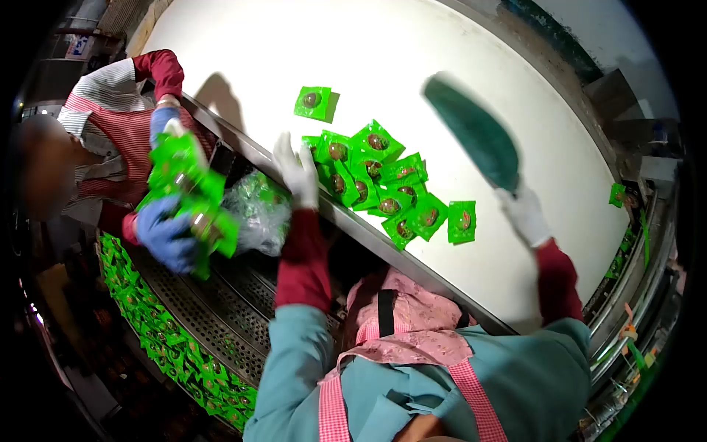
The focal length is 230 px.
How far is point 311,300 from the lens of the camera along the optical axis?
0.36m

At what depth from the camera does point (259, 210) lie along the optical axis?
2.581 feet

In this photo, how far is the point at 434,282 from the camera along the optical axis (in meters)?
0.50

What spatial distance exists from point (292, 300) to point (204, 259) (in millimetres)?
165

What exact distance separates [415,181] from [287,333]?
1.250 ft

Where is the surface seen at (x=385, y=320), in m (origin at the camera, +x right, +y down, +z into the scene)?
(0.074, 0.210, 0.406)

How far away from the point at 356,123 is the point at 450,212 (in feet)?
0.97

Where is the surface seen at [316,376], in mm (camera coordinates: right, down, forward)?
(-46, 233, 261)

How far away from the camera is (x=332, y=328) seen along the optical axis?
2.825ft

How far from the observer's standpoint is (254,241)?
2.344ft

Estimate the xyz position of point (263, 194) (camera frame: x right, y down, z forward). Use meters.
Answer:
(-0.294, -0.068, 0.747)

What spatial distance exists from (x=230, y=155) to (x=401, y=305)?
0.69 m

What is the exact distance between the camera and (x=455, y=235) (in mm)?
469

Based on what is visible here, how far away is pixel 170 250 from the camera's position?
0.25 m

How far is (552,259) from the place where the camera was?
0.938ft

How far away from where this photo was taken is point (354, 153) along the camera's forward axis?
50.1cm
